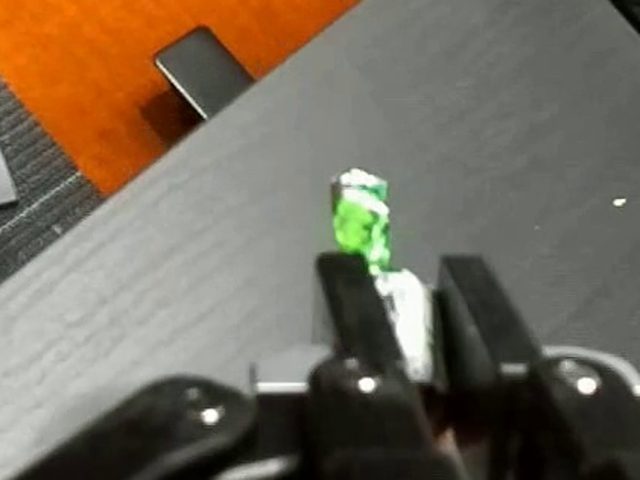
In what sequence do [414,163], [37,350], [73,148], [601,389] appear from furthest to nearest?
[73,148] → [414,163] → [37,350] → [601,389]

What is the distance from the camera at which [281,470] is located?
0.401 feet

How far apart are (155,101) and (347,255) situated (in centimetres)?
103.8

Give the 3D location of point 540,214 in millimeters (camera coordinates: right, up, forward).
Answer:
(62, 7, 325)

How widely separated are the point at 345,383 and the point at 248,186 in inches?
6.15

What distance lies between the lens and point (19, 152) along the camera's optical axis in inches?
42.31

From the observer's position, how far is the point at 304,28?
1.309 metres

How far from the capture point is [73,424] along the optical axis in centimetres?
23.6

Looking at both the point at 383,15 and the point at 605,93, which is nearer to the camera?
the point at 383,15

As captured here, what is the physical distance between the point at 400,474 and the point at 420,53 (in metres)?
0.235

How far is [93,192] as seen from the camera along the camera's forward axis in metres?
1.101

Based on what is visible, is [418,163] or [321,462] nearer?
[321,462]

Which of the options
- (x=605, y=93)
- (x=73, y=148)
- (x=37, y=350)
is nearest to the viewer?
(x=37, y=350)

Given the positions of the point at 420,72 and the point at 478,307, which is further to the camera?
the point at 420,72

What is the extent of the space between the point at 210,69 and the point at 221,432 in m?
1.043

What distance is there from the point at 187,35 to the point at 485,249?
0.869 m

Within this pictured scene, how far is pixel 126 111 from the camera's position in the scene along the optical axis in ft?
3.790

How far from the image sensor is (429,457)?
10.7 cm

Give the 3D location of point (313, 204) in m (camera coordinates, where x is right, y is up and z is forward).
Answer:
(-0.002, 0.009, 0.288)

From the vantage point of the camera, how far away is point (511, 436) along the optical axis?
138 millimetres

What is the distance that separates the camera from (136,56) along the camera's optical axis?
118.6 centimetres

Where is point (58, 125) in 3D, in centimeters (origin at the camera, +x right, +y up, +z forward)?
(-26.6, 11.7, 111.1)

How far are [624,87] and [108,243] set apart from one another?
0.608ft
